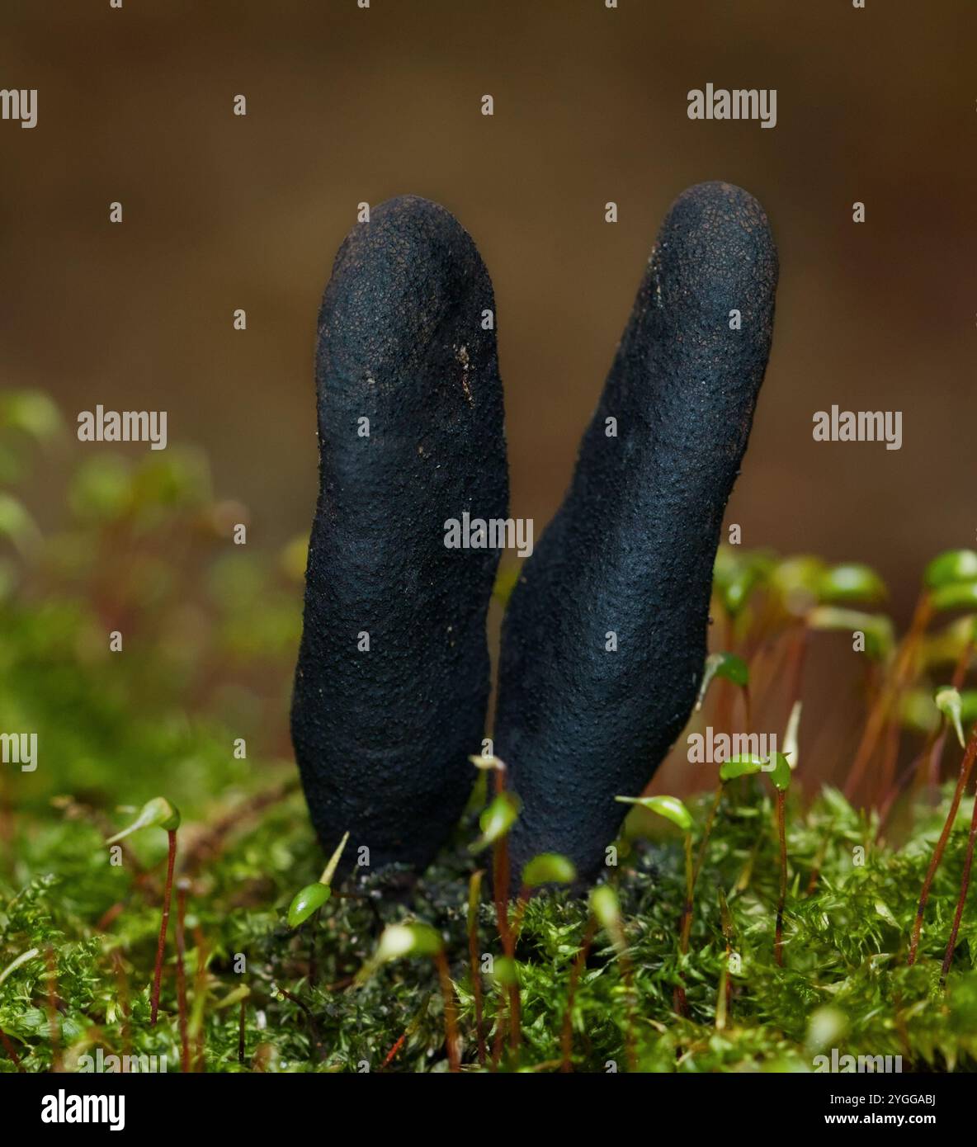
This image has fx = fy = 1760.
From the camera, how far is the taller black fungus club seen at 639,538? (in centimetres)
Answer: Approx. 11.7 cm
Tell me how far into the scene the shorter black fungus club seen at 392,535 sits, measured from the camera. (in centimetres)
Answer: Approx. 11.5 cm
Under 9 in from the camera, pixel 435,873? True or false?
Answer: True
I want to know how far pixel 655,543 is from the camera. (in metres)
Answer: Approx. 0.117 m
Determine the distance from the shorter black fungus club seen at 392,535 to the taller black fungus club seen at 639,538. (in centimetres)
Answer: Approx. 1.6 cm
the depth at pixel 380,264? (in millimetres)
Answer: Approx. 112 mm
